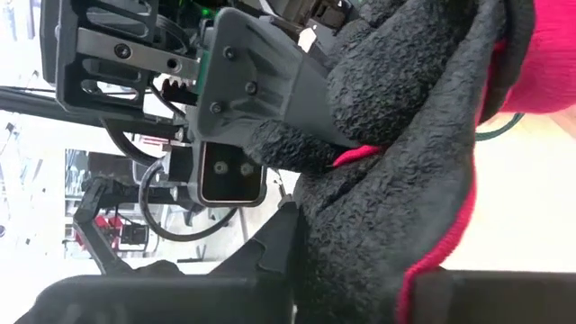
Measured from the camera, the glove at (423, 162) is 7 centimetres away.
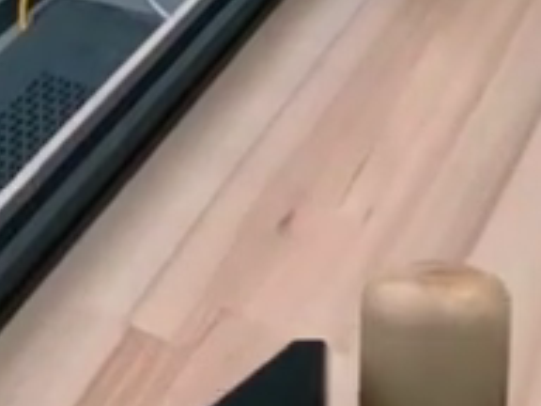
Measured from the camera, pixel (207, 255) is 33 centimetres away.
